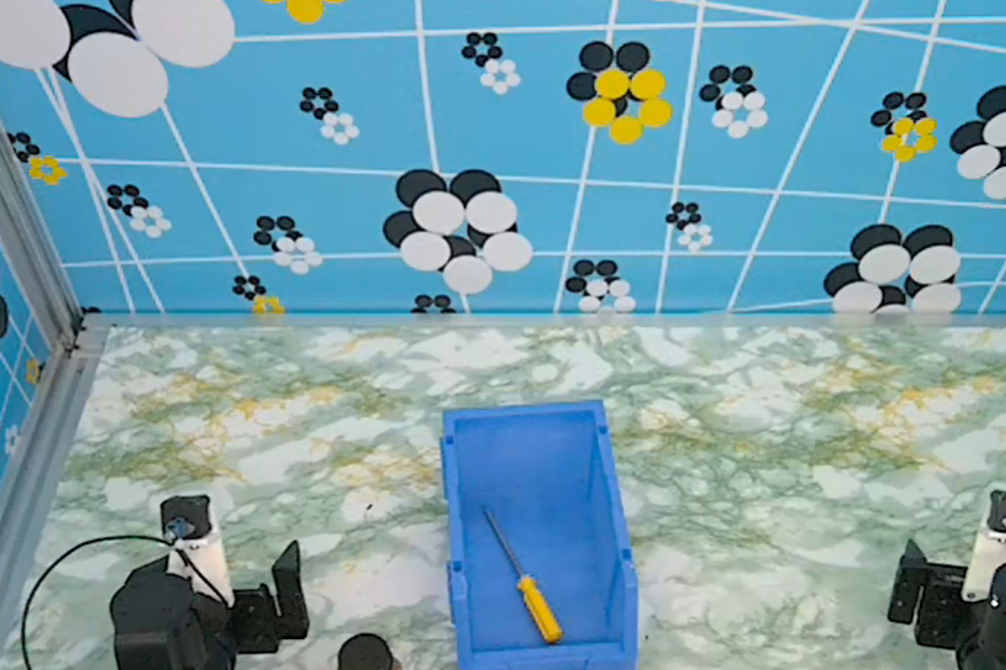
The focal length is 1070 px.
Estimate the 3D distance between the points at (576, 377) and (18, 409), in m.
0.619
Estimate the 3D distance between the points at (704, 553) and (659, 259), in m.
0.358
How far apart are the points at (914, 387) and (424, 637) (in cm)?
59.8
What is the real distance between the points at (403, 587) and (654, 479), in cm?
27.4
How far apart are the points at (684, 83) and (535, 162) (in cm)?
17.2
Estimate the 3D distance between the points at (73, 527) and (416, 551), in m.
0.342
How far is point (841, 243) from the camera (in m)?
1.191
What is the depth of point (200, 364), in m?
1.193
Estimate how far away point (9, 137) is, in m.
1.078
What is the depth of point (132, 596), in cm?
74.5
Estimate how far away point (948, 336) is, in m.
1.209
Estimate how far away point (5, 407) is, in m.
1.157
